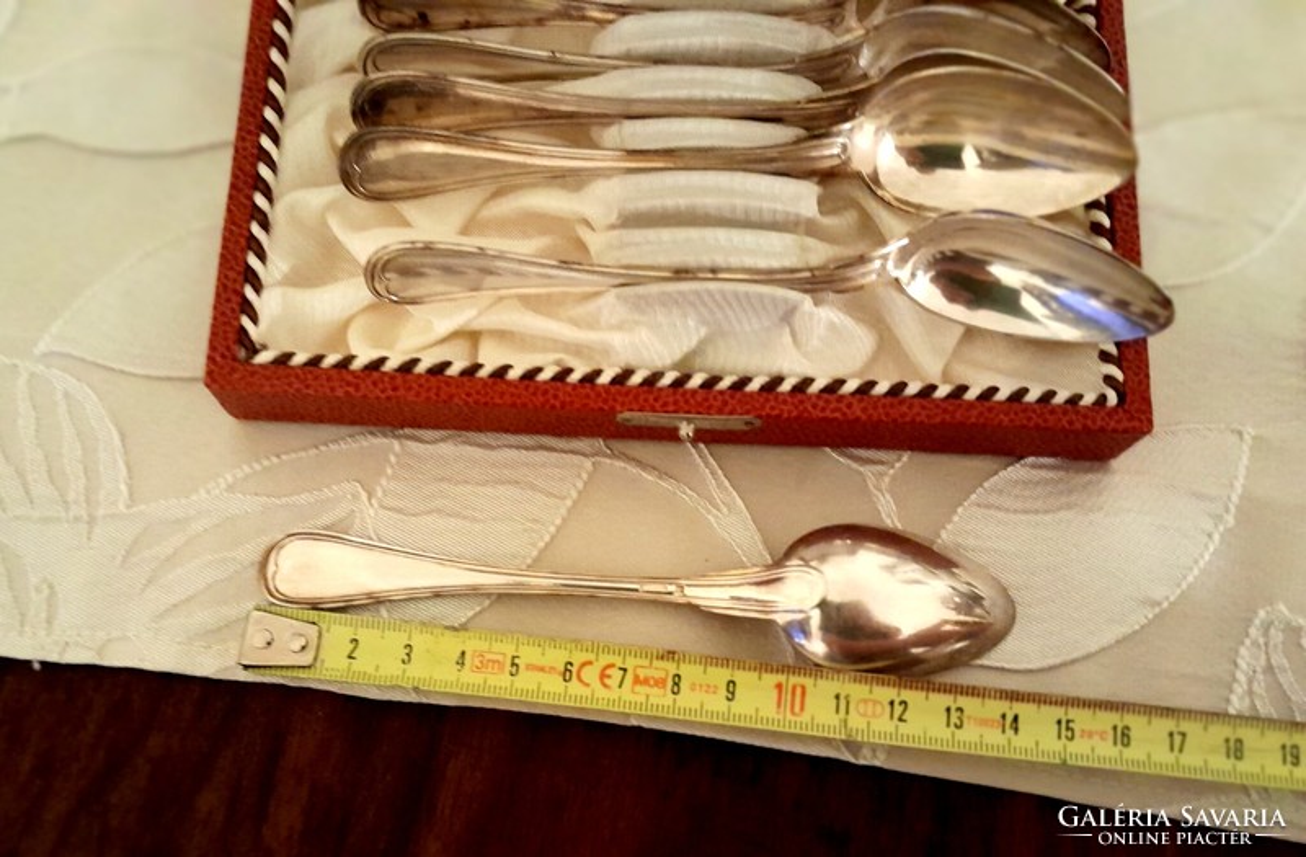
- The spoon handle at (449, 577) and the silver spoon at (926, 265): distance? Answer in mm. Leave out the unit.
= 103
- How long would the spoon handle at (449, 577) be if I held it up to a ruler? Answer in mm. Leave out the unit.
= 100
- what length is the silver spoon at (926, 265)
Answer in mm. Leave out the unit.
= 144
